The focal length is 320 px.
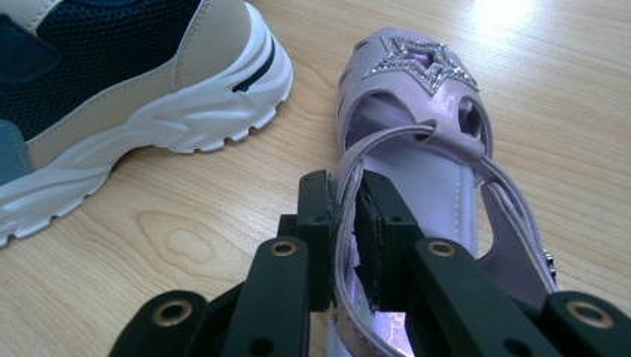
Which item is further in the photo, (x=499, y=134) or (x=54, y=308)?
(x=499, y=134)

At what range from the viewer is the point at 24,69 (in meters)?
0.11

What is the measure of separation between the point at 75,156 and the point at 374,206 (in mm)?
139

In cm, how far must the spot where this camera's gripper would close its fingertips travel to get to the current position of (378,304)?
4.2

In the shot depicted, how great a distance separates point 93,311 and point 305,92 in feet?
0.50

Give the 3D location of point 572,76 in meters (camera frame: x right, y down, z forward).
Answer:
(0.158, -0.063, 0.196)

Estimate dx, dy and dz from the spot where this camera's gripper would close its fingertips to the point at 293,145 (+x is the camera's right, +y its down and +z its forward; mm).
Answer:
(-20, -27, 62)

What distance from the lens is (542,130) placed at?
0.575 feet

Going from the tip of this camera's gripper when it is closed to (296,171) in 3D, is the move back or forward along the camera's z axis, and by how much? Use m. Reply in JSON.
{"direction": "forward", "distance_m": 0.054}

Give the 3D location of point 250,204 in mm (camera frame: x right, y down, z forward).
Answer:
(-31, 12, 157)

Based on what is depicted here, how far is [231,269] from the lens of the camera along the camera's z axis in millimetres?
141

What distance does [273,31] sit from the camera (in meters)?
0.23

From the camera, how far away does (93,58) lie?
11.7cm

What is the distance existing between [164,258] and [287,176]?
0.07 meters

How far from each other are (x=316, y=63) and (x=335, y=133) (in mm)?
59

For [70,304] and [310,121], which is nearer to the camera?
[70,304]

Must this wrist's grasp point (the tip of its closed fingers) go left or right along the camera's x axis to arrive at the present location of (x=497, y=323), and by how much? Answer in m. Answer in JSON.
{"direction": "right", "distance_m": 0.020}

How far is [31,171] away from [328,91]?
0.15 meters

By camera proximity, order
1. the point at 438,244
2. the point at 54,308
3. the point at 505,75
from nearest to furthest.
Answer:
the point at 438,244 → the point at 54,308 → the point at 505,75

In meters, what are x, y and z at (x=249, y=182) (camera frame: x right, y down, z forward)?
(-0.033, 0.002, 0.164)

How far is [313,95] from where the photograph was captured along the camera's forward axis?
7.61 inches

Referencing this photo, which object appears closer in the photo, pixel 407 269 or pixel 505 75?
pixel 407 269

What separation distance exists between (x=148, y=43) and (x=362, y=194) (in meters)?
0.10

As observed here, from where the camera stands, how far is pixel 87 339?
0.421 feet

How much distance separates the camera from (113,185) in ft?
0.54

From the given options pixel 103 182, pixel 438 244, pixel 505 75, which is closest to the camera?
pixel 438 244

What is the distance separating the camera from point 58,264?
5.71 inches
